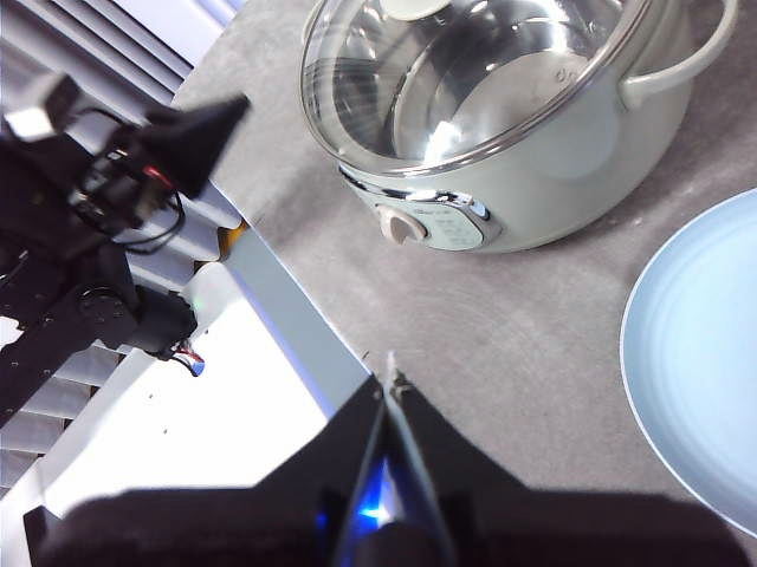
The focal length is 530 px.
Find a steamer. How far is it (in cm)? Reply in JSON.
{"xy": [519, 142], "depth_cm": 28.0}
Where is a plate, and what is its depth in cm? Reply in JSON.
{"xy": [697, 354], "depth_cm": 31.3}
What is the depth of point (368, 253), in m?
0.475
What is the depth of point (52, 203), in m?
0.364
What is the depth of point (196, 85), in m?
0.729
